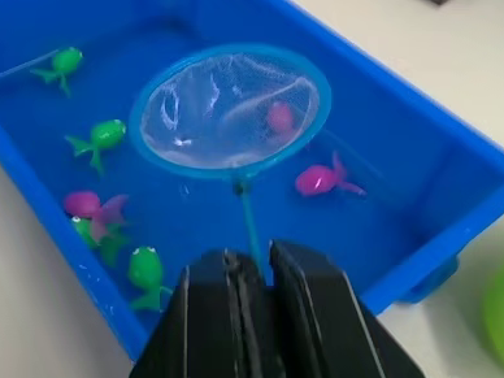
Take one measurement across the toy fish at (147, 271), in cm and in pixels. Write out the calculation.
Actual size ≈ 3.2 cm
Endpoints: (144, 247), (152, 310)
Apparent size = sqrt((152 - 144)^2 + (310 - 247)^2) = 64 px
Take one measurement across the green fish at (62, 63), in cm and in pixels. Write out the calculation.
Actual size ≈ 2.8 cm
Endpoints: (50, 82), (72, 48)
Apparent size = sqrt((72 - 50)^2 + (82 - 48)^2) = 40 px
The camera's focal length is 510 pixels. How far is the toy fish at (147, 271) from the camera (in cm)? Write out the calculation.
Distance from the camera = focal length * actual size / apparent size = 510 * 3.2 / 64 = 25.5 cm
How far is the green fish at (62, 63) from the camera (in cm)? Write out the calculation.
Distance from the camera = focal length * actual size / apparent size = 510 * 2.8 / 40 = 35.7 cm
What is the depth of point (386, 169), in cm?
28.6
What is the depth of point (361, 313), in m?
0.068
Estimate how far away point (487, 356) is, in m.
0.251
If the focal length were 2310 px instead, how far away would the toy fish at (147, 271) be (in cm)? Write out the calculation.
Distance from the camera = focal length * actual size / apparent size = 2310 * 3.2 / 64 = 115.5 cm
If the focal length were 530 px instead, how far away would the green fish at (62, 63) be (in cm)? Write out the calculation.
Distance from the camera = focal length * actual size / apparent size = 530 * 2.8 / 40 = 37.1 cm
